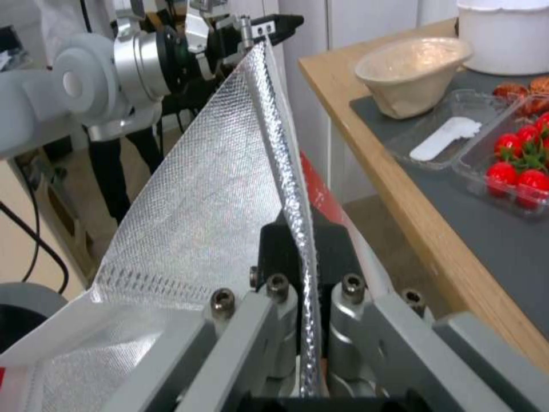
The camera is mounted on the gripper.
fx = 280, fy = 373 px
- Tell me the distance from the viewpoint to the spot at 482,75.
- 53.2 centimeters
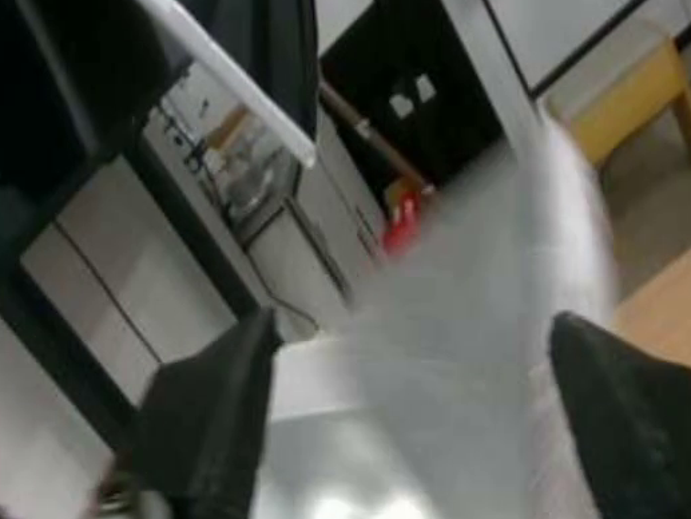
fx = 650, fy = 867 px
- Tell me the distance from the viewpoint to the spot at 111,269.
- 111.3 centimeters
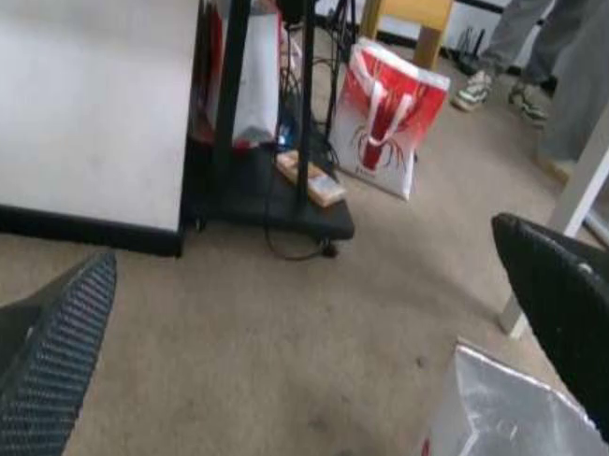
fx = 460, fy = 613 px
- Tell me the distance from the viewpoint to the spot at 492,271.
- 132.0 centimeters
